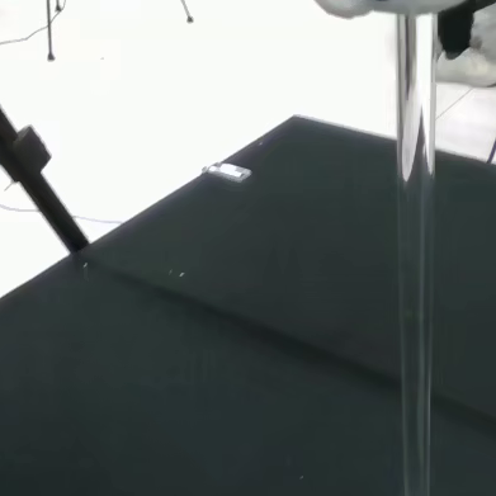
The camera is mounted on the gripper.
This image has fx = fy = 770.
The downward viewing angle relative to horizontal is 33°.
